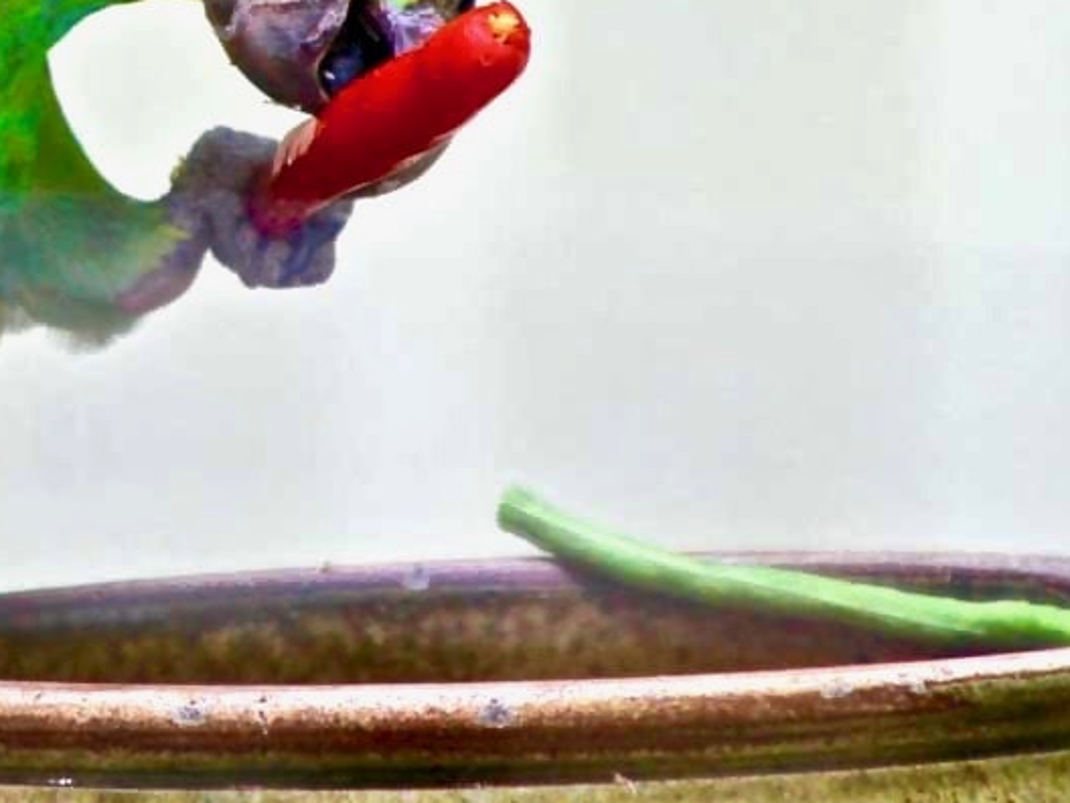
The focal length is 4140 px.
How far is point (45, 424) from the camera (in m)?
0.723
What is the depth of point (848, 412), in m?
0.755
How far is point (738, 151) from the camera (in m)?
0.735
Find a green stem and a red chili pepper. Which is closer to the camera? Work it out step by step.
Green stem: pixel (799, 591), depth ≈ 46.9 cm
Red chili pepper: pixel (394, 116), depth ≈ 54.2 cm
Compare the depths: 46.9 < 54.2
Closer: green stem
